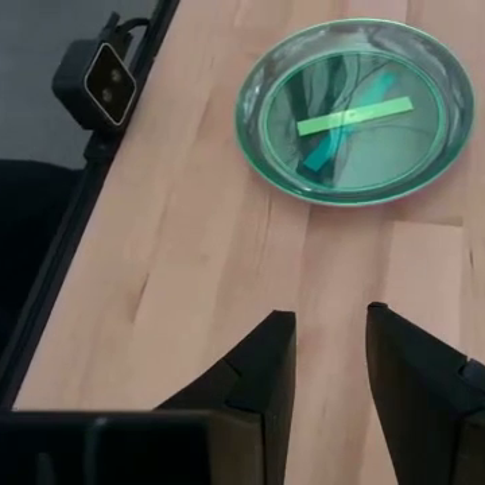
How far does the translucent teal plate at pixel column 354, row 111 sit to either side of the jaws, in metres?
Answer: right by 0.03 metres
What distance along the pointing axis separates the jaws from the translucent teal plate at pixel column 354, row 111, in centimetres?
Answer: approx. 21 centimetres
